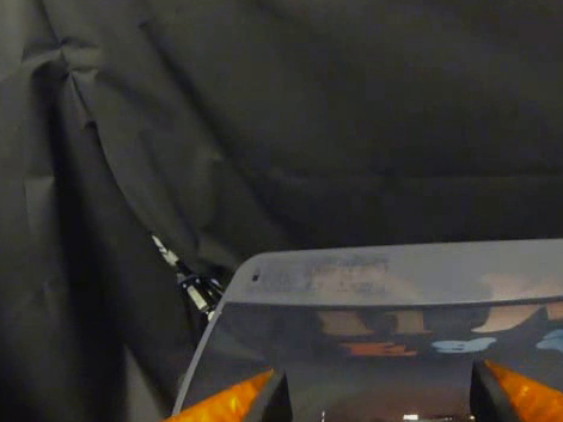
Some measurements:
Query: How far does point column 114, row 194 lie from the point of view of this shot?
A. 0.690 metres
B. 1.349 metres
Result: A. 0.690 metres
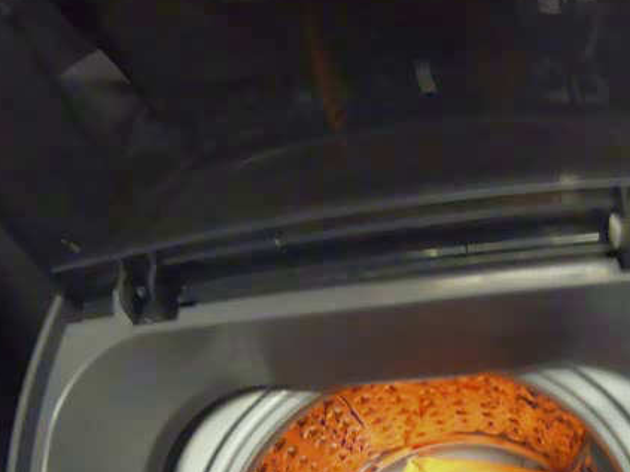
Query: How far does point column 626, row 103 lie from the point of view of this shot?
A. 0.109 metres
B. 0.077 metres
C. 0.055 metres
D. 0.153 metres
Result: D. 0.153 metres
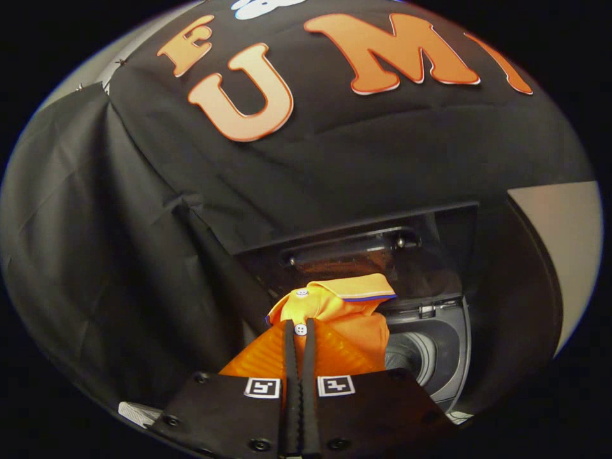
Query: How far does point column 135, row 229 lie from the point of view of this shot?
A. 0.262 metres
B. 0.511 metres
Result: B. 0.511 metres
